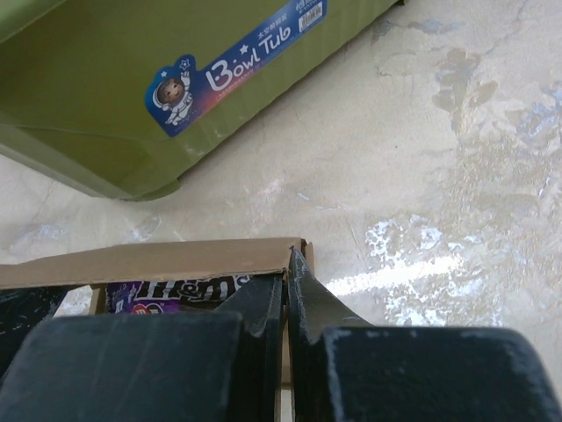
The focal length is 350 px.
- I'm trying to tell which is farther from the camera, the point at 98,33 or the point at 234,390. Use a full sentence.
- Of the point at 98,33 and the point at 234,390, the more remote from the camera is the point at 98,33.
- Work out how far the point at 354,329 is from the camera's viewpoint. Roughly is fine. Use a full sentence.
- The distance from the camera to the point at 354,329 is 3 centimeters.
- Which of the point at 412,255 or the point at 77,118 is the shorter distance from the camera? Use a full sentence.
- Between the point at 77,118 and the point at 412,255, the nearer to the camera turns out to be the point at 77,118.
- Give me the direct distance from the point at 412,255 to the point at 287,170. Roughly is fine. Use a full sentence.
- The estimated distance from the point at 287,170 to the point at 412,255 is 10 centimeters.
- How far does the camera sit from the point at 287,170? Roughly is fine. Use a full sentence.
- The point at 287,170 sits 25 centimeters from the camera.
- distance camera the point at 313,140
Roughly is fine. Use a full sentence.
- The range from the camera to the point at 313,140 is 26 centimeters.
